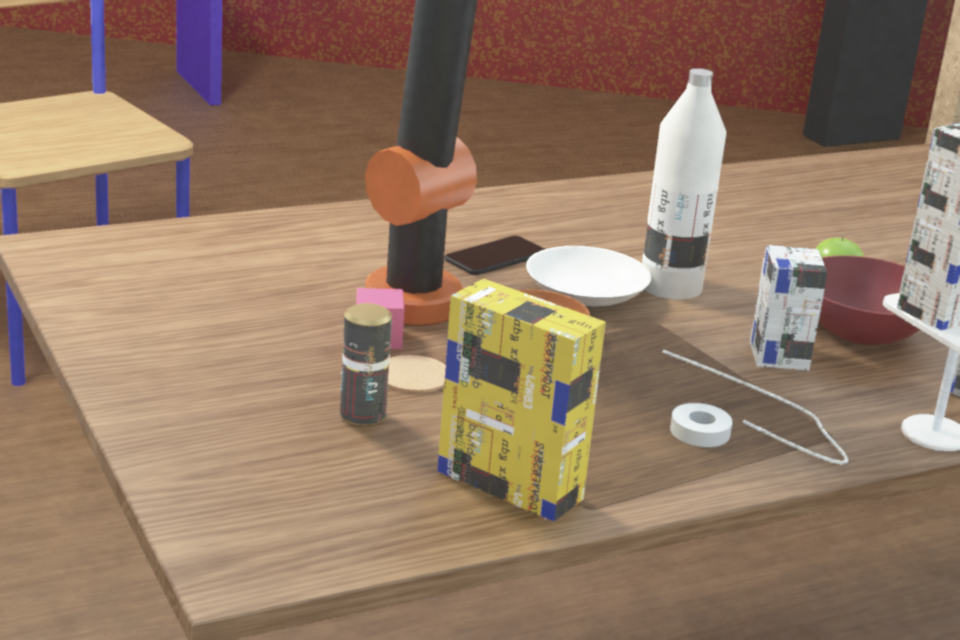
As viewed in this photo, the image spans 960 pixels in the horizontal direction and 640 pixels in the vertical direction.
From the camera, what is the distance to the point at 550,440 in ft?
5.334

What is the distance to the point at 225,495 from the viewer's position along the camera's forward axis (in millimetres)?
1657

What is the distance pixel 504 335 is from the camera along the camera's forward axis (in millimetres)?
1617

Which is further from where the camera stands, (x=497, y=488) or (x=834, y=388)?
(x=834, y=388)

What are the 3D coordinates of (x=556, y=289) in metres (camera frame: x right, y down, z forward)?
(0.101, -0.040, 2.114)

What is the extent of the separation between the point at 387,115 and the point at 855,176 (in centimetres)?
251.7

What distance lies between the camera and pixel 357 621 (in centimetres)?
263.5

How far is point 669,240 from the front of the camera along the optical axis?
7.107 ft

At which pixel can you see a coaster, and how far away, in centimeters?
[415,374], 192.5 centimeters

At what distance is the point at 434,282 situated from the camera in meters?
2.070

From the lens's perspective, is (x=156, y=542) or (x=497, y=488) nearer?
(x=156, y=542)

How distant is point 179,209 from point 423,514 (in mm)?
1842

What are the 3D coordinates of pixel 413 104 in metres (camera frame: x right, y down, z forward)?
(-0.082, -0.265, 1.957)

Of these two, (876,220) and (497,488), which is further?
(876,220)

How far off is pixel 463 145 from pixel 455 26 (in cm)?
18.7

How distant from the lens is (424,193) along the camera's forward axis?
1974 millimetres

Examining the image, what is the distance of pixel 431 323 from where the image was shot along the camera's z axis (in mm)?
2059

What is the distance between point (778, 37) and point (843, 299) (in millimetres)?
3259
